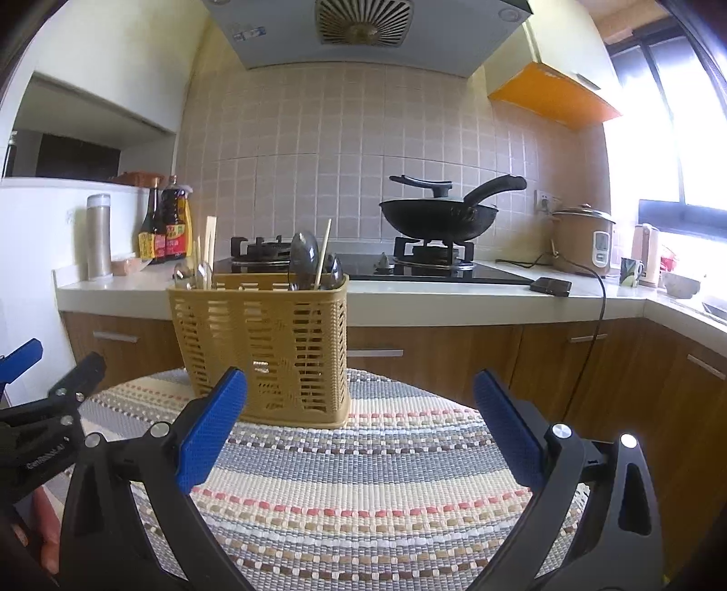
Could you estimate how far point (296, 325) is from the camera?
0.231 m

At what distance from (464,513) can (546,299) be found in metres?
0.382

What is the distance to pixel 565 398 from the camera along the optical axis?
19.10 inches

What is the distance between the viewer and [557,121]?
86.3cm

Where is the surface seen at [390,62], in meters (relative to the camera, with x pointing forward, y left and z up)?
(0.797, -0.109, 0.895)

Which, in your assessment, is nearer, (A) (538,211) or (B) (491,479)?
(B) (491,479)

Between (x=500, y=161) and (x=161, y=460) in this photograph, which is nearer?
(x=161, y=460)

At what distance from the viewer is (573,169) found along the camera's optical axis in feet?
3.054

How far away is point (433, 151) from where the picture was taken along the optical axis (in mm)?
901

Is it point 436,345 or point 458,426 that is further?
point 436,345

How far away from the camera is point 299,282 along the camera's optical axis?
26.6 centimetres

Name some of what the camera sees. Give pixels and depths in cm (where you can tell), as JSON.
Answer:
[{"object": "rice cooker", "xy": [582, 239], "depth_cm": 73.9}, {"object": "phone", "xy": [551, 287], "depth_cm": 43.4}, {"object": "black wok", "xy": [439, 214], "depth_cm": 57.6}, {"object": "single chopstick", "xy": [321, 261], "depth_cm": 27.4}, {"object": "steel flask", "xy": [99, 237]}, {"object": "gas hob", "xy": [364, 264]}]

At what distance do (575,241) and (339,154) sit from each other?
89.5 centimetres

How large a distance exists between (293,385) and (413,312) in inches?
8.31

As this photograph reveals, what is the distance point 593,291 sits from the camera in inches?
18.02

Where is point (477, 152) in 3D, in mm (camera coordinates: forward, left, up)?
(907, -444, 550)

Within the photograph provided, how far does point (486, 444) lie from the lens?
0.741ft

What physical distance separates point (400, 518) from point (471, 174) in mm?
1062
